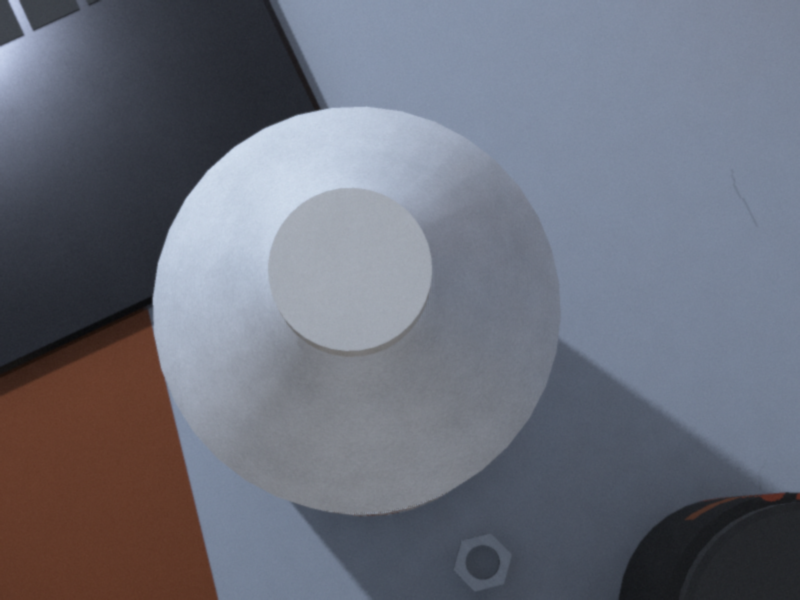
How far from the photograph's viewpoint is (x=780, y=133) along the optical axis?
74.9 centimetres

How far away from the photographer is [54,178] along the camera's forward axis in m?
0.735

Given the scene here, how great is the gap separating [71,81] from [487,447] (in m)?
0.283

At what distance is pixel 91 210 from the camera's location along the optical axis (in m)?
0.734

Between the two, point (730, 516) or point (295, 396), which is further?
point (730, 516)

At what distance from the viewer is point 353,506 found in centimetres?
50.4

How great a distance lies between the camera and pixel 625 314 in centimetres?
74.4

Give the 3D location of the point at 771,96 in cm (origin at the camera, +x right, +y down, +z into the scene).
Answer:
(11.8, -6.5, 75.1)

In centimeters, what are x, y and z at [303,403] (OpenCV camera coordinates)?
(-1.9, 2.1, 47.2)

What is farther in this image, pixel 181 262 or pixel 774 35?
pixel 774 35

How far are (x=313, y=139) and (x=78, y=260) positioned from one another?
9.85 inches

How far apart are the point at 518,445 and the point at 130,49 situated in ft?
0.568

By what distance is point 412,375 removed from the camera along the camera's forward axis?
0.466 meters

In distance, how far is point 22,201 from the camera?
73.5cm

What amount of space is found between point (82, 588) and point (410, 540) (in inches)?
4.05

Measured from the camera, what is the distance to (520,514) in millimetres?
738

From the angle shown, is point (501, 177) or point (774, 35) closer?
point (501, 177)
